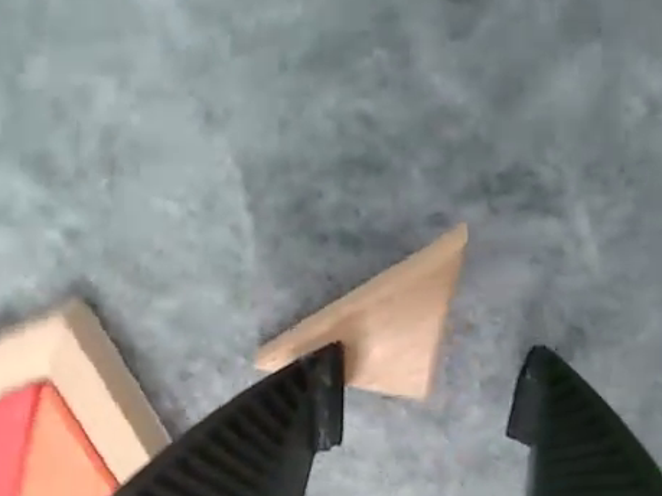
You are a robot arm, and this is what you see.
the depth at the spot at (147, 90)? 0.11 metres
Has the plain wooden triangle near (380, 323) got more than 0.06 metres of space between it and the camera? True or false? True
distance camera the spot at (535, 323) 0.12 metres
Is the spot at (545, 87) nearer than 0.2 metres to the camera or not? True or false? True
For the log: distance between the spot at (535, 323) and the plain wooden triangle near (380, 323)? 0.03 metres
What's the distance from my viewpoint to the spot at (555, 364)? 0.12 metres
Depth to the spot at (163, 215), please. 0.12 metres
